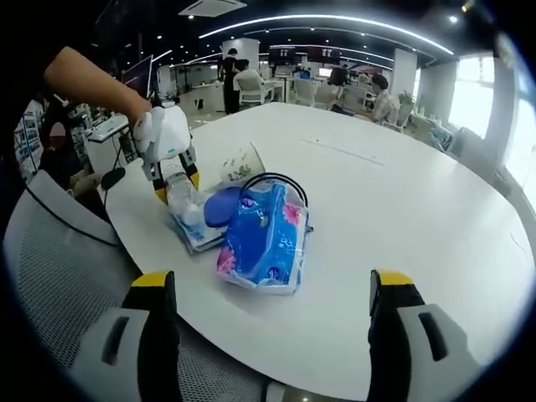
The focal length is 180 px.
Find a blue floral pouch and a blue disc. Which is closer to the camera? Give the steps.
Blue floral pouch: pixel (261, 255), depth ~ 19.6 cm
Blue disc: pixel (220, 207), depth ~ 30.3 cm
Compare the depths: 19.6 < 30.3
Closer: blue floral pouch
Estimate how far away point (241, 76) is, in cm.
239.8
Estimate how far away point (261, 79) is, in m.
2.410
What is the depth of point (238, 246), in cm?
21.6
